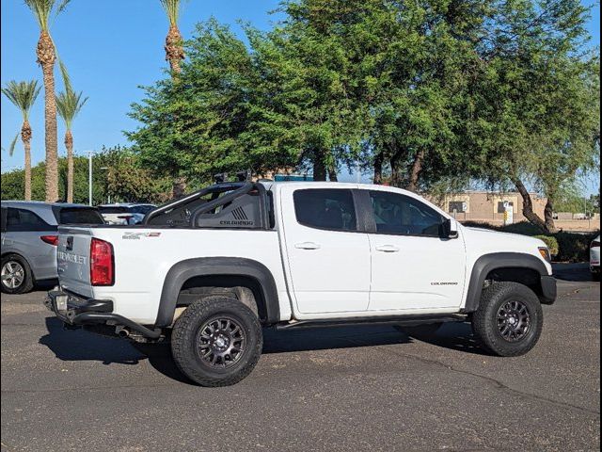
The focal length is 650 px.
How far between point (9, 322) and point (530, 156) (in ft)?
60.4

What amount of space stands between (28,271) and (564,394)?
9383 millimetres

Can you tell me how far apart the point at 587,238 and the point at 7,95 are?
22.4 m

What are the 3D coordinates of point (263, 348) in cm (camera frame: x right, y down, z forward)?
(-43, 143, 757)

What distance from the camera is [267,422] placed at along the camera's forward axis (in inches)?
196

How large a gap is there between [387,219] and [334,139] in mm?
9774

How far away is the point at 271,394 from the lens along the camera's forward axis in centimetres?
575

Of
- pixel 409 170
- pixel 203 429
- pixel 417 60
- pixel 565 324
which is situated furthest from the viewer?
pixel 409 170

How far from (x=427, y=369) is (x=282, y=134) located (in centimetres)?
1084

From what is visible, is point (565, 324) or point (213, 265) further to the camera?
point (565, 324)

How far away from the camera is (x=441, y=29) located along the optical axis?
58.9 ft

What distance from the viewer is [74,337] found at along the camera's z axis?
8133mm

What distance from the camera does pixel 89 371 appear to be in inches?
254

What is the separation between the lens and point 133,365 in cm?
673

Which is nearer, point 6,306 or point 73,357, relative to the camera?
point 73,357

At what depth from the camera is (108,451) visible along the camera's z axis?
172 inches

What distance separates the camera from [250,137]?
17391 millimetres

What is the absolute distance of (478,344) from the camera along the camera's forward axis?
7359 mm

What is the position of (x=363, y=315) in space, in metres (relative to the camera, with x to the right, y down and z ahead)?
(0.64, 0.91, 6.61)

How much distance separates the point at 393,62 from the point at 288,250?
12618 millimetres

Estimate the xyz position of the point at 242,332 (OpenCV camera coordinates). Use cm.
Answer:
(-55, 100, 608)

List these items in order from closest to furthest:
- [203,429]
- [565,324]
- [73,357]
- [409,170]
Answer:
[203,429] → [73,357] → [565,324] → [409,170]
